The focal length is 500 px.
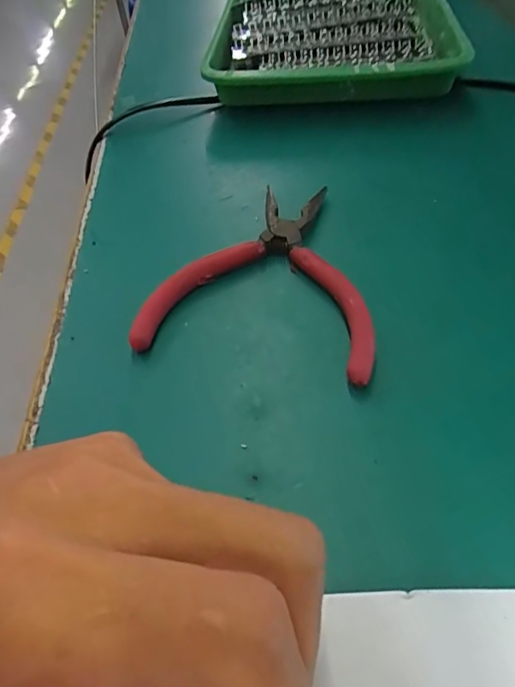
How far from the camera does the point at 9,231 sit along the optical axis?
4.830 feet

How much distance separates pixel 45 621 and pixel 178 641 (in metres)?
0.02

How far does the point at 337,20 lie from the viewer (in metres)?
0.36

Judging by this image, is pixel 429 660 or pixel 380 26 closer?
pixel 429 660

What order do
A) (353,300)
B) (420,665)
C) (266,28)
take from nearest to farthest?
(420,665) → (353,300) → (266,28)

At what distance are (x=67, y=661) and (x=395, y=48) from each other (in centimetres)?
37.3

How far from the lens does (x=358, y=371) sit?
18.1cm

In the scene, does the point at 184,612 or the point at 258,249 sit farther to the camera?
the point at 258,249

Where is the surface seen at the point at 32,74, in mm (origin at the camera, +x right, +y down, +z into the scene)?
(-1029, -1233, 2296)

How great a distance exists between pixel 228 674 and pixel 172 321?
150 mm

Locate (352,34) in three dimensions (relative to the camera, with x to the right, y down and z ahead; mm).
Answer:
(66, -213, 345)

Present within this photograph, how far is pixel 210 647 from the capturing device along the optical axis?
0.263ft

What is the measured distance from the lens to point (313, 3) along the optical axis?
37.9 cm

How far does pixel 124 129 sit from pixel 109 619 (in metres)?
0.30

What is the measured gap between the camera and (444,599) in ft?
0.44

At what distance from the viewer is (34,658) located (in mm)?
77

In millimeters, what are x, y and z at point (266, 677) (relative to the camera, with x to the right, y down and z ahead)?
(1, 53, 81)

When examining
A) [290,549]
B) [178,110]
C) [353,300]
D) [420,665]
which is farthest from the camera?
[178,110]

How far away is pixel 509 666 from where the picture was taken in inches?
4.89

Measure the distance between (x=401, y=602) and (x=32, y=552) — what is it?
3.77 inches

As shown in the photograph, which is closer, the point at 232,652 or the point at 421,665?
the point at 232,652

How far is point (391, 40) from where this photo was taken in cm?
33.8
